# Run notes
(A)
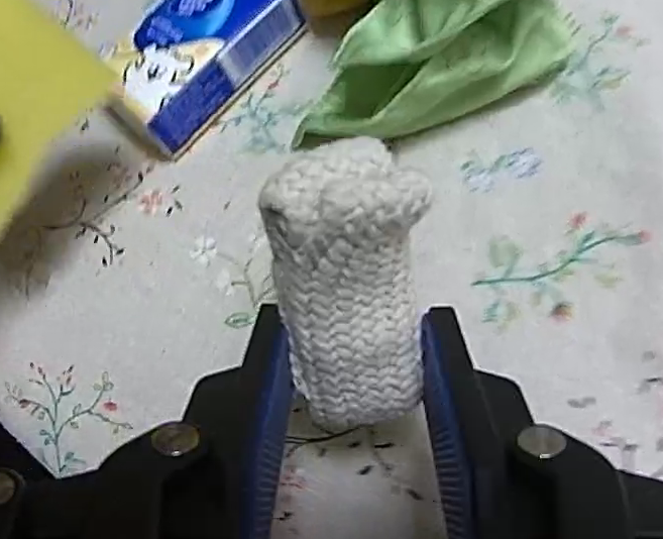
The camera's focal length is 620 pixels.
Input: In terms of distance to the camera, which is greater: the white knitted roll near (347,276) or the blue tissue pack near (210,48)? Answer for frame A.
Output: I think the blue tissue pack.
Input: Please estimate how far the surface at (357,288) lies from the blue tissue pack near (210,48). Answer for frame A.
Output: Somewhere around 131mm.
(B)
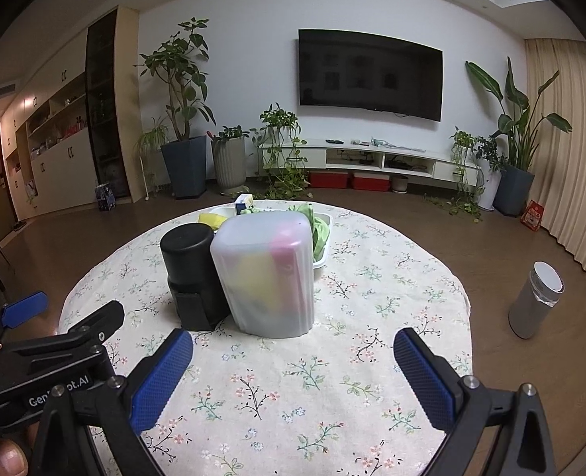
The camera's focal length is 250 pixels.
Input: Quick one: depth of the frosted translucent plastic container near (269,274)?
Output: I'd say 234mm.
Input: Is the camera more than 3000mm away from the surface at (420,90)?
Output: No
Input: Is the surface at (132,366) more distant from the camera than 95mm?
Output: Yes
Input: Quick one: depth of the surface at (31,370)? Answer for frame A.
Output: Estimated at 191mm.
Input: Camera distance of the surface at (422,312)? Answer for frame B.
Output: Somewhere near 296mm.
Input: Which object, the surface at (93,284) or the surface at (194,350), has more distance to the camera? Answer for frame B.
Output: The surface at (93,284) is farther.
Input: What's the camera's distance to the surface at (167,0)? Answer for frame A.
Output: The surface at (167,0) sits about 220mm away.
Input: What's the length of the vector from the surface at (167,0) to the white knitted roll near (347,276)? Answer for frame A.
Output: I'd say 170mm.
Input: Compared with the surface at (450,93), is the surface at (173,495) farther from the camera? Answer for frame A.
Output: No
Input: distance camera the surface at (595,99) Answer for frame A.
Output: 176mm.
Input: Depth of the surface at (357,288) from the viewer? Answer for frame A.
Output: The surface at (357,288) sits about 106mm away.
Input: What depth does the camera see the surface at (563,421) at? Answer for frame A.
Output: Its depth is about 142mm.
